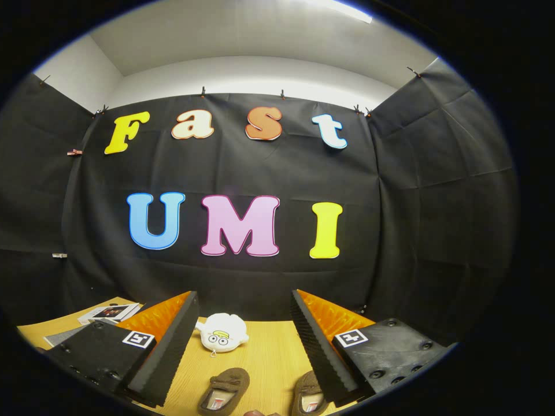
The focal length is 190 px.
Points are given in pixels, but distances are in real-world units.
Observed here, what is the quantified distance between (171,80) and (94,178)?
46.26 inches

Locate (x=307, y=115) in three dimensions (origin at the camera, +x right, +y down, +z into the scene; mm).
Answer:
(221, -690, 1102)

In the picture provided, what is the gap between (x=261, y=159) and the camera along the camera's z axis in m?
0.950

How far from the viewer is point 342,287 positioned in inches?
35.96

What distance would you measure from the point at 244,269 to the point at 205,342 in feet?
1.479

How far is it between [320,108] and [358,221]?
2.971ft

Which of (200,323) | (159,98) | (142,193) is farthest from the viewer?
(159,98)

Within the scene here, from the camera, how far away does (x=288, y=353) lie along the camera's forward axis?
0.440 meters

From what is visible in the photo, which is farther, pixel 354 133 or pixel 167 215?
pixel 354 133

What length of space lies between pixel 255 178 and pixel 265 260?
0.457 meters

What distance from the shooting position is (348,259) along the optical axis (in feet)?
3.117

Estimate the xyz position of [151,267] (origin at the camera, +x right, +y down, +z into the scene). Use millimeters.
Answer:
(-609, 337, 736)

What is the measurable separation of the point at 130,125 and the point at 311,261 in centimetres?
144.5

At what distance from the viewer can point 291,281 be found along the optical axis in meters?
0.857

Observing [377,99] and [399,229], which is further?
[377,99]

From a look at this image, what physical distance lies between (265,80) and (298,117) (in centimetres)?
62.5

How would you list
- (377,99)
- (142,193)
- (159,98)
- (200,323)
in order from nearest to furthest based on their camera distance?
(200,323), (142,193), (159,98), (377,99)

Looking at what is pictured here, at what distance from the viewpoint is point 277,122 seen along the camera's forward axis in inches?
40.82

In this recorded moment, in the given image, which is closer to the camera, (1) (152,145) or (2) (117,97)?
(1) (152,145)

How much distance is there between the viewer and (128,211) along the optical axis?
0.760m

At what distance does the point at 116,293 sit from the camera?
2.199 feet

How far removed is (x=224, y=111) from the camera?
0.969 m

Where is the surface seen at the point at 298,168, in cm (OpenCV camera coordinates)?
(11.3, -24.0, 98.7)
